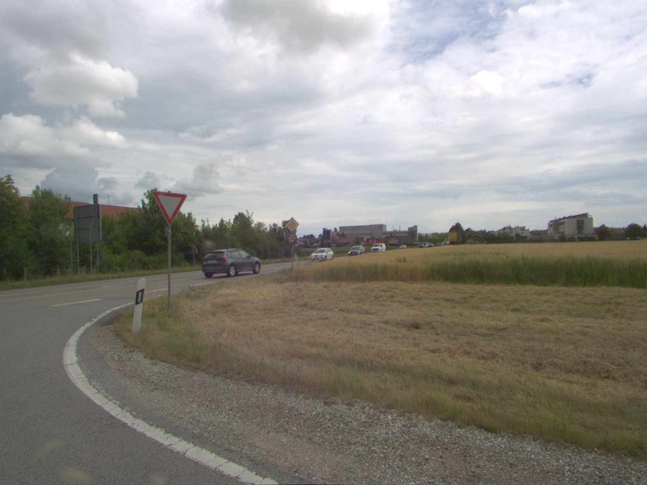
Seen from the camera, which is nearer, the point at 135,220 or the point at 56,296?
the point at 56,296

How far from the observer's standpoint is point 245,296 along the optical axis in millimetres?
12211

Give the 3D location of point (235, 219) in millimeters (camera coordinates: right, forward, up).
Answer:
(-15168, 67131, 3805)

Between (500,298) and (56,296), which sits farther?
(56,296)

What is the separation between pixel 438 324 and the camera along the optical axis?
7839mm

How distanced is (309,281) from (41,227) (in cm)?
2955

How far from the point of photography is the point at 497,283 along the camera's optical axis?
15.5m

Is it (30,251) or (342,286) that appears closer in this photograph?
(342,286)

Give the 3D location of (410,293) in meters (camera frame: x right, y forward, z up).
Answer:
(2.83, 13.14, -1.61)

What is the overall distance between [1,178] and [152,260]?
14253 mm

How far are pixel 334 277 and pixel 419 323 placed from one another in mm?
9637

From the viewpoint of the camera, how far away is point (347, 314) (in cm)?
932

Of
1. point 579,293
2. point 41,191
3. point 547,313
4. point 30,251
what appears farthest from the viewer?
point 41,191

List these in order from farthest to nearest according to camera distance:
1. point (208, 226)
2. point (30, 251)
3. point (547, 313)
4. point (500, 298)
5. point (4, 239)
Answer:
point (208, 226)
point (30, 251)
point (4, 239)
point (500, 298)
point (547, 313)

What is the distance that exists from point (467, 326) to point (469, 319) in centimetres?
108

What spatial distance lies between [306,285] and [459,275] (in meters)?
6.47

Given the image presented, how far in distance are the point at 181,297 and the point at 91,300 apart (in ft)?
9.24

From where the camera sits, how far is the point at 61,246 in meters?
29.6

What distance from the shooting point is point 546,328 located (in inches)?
297

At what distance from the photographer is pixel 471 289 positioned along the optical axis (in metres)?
13.6

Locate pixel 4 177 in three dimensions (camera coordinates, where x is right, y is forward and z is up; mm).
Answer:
(-22432, 26792, 4389)

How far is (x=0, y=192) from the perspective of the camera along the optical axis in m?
27.2

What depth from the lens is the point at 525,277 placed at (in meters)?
15.1
